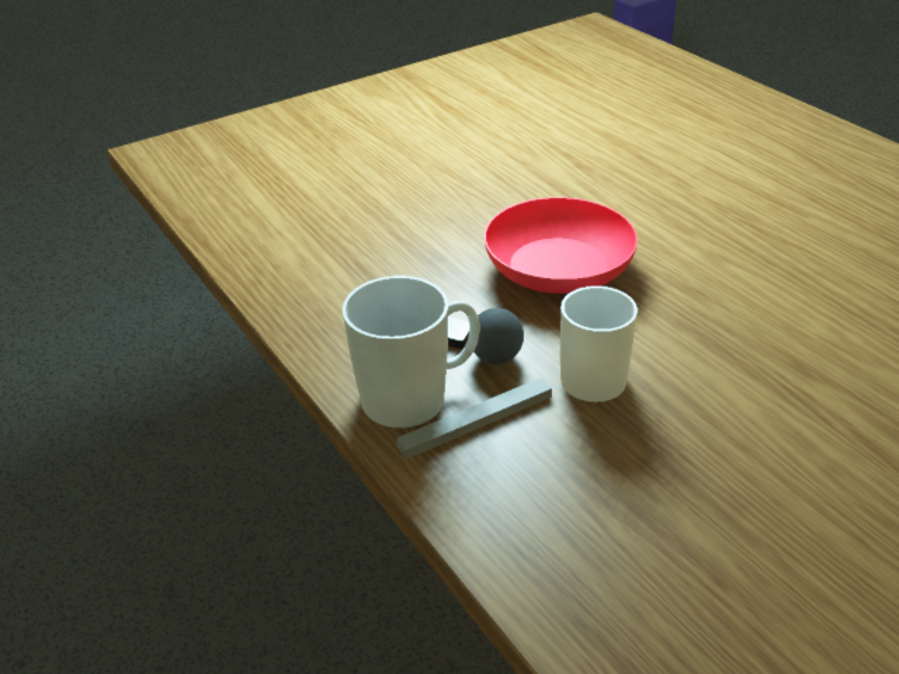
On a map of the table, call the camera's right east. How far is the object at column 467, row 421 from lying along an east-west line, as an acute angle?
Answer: Roughly 30 degrees.
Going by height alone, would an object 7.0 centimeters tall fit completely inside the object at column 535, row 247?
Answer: No.
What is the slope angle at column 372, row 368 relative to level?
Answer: Roughly 87 degrees.
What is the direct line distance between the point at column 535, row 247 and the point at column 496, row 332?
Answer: Roughly 22.4 centimeters.
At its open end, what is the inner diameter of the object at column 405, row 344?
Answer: Roughly 9.1 centimeters.
